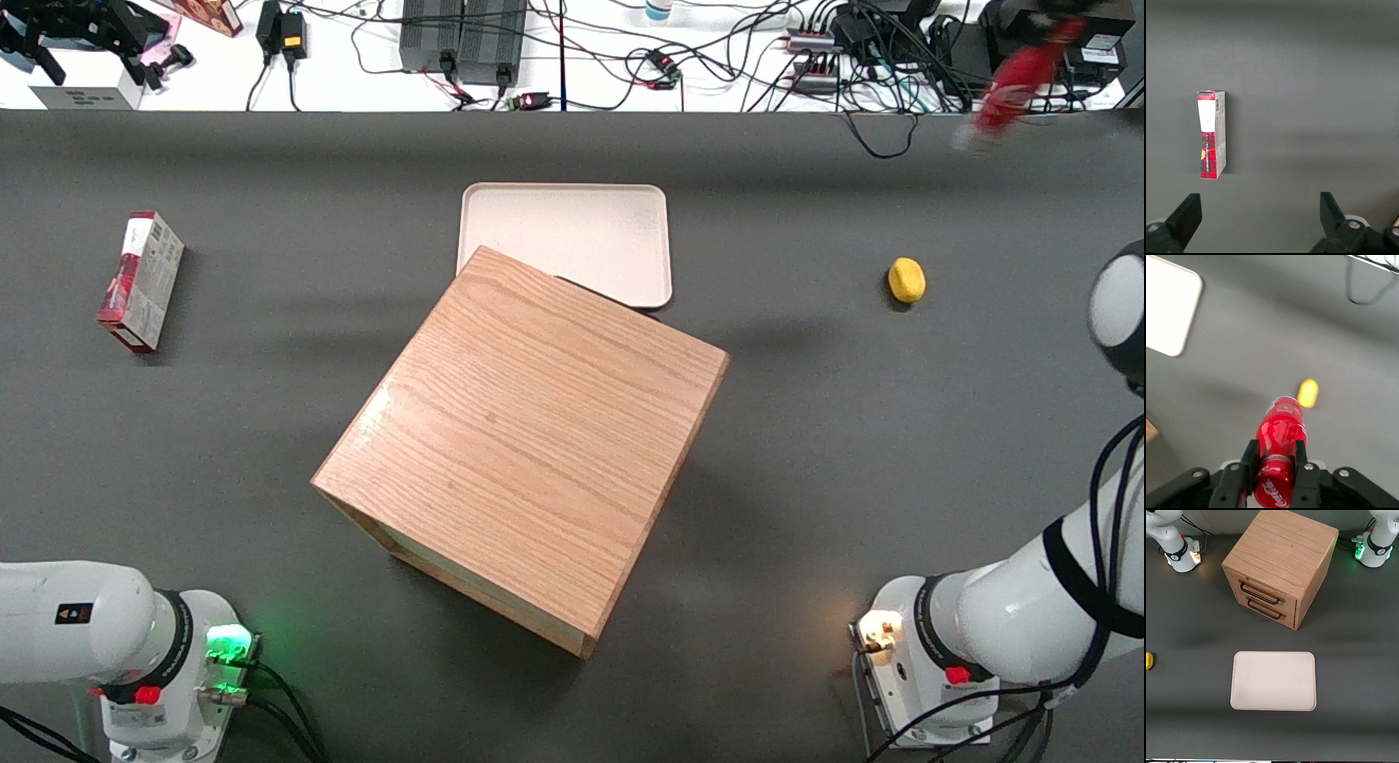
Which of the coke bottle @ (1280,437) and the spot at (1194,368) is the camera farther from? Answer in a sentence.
The spot at (1194,368) is the farther one.
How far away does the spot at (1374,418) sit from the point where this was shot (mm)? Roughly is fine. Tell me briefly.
Depth: 620 millimetres.
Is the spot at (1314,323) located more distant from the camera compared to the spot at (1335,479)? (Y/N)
Y
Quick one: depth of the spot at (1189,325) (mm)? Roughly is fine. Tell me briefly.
642 millimetres.
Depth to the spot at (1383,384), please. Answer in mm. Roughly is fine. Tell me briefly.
Approximately 603 millimetres.
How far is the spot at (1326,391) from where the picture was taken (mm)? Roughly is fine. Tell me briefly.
About 625 millimetres.
